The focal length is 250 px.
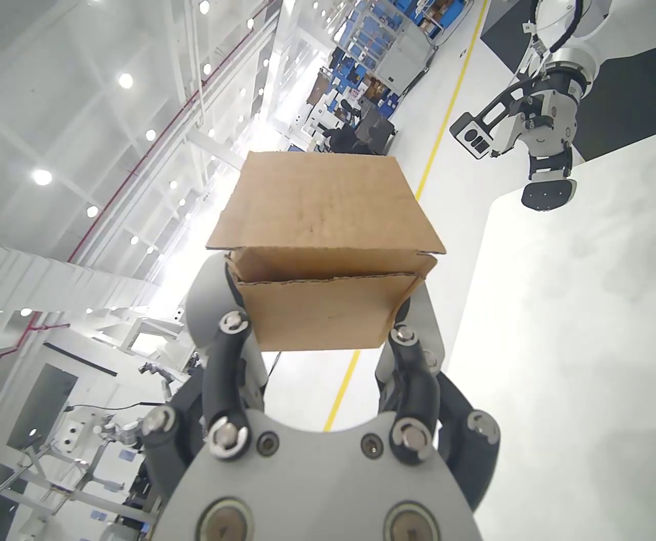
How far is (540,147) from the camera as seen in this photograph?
0.29 metres

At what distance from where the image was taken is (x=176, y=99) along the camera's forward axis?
18.259 ft

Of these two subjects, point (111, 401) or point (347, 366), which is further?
point (111, 401)

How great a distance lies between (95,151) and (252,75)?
16.050 ft

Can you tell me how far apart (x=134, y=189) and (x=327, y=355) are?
19.675 feet

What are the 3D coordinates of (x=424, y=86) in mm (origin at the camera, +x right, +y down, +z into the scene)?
(1942, -3486, 4366)

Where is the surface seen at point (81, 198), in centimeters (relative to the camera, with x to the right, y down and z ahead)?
(-478.0, -151.0, 459.8)

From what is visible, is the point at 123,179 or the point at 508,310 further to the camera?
the point at 123,179

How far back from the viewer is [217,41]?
537.6 centimetres

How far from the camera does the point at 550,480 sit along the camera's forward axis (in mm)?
322

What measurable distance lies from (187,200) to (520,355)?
928.9 centimetres

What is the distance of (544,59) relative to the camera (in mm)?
259

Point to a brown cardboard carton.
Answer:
(323,215)

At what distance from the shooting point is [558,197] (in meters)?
0.29

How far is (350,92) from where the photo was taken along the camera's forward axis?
6.90 meters

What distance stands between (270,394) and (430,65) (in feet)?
22.12

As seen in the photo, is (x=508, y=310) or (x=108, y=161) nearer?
(x=508, y=310)

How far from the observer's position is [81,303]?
17.624 ft
